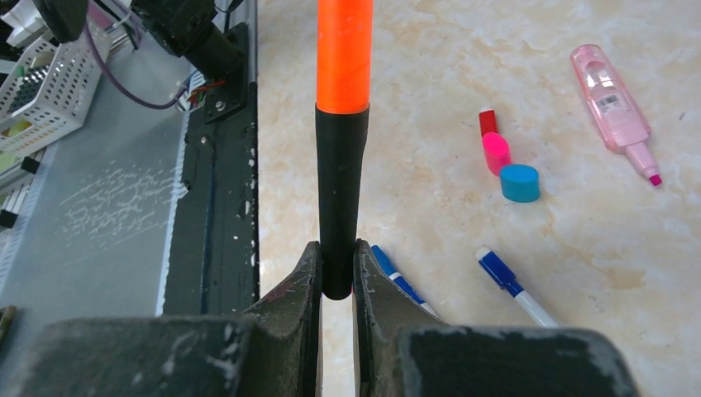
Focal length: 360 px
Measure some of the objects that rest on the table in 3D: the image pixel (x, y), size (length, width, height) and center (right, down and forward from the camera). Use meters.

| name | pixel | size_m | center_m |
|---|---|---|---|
| blue cap | [519, 183] | [0.024, 0.016, 0.030] | [0.124, -0.009, 0.260] |
| pink highlighter bottle | [623, 129] | [0.110, 0.027, 0.030] | [0.191, -0.060, 0.253] |

